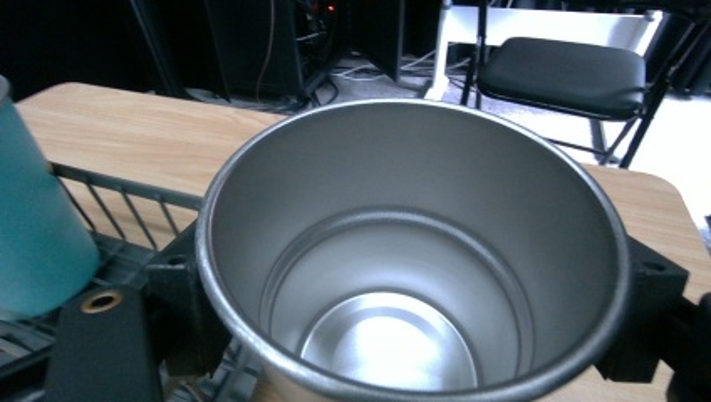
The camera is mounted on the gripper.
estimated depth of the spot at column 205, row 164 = 38.6 cm
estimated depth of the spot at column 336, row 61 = 197.8 cm
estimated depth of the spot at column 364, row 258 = 12.0 cm
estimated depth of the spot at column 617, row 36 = 137.3 cm
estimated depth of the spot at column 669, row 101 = 164.7 cm
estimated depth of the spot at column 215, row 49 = 141.3 cm
